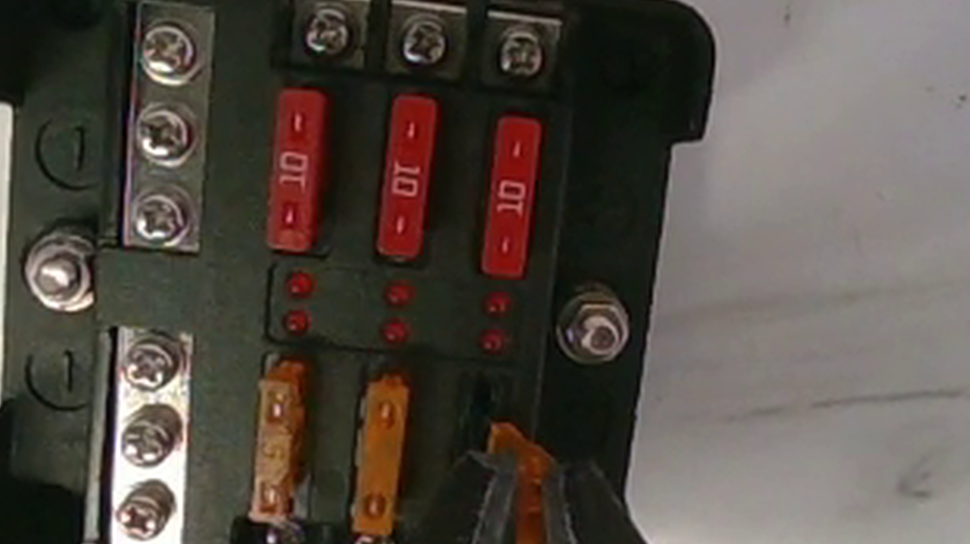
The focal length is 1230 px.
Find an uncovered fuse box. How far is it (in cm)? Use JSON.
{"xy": [337, 203], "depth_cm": 15.1}
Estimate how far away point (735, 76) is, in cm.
17.6
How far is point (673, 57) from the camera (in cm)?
14.8
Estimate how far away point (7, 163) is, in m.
0.170
